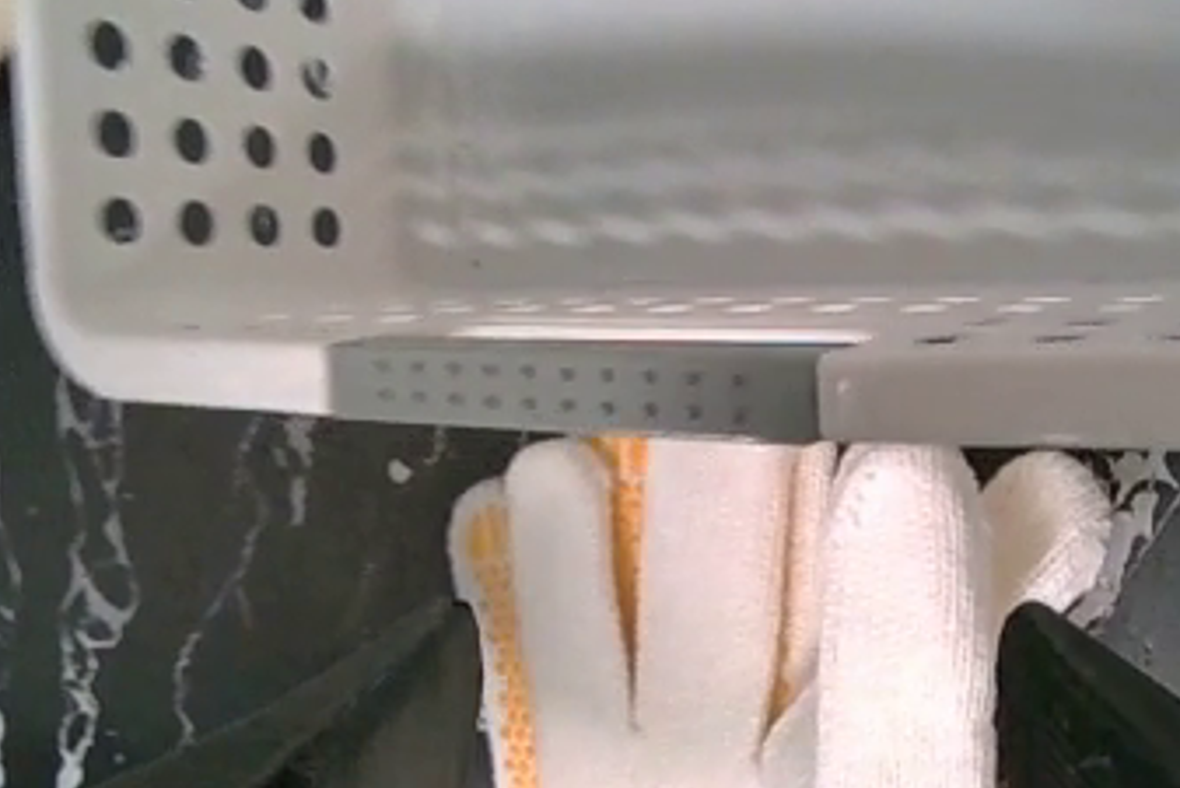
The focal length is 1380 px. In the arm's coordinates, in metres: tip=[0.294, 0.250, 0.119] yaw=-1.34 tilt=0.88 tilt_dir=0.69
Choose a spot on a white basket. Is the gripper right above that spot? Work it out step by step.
White basket: pixel (663, 15)
Where the gripper would land: (981, 535)
Offset right in the picture ≈ -0.073 m
Offset up in the picture ≈ 0.091 m
Picture right, in the arm's axes = (cos(yaw), sin(yaw)) = (cos(-1.34), sin(-1.34)) = (0.229, -0.973)
Picture up, in the arm's axes = (-sin(yaw), cos(yaw)) = (0.973, 0.229)
Move = offset right × picture right + offset up × picture up = -0.073 × (0.229, -0.973) + 0.091 × (0.973, 0.229) = (0.072, 0.092) m
Target = tip + move = (0.294, 0.250) + (0.072, 0.092) = (0.366, 0.342) m
Distance to move = √(0.072² + 0.092²) = 0.117 m
Lined up (within 0.02 m)? 0.117 ≥ 0.02, so no
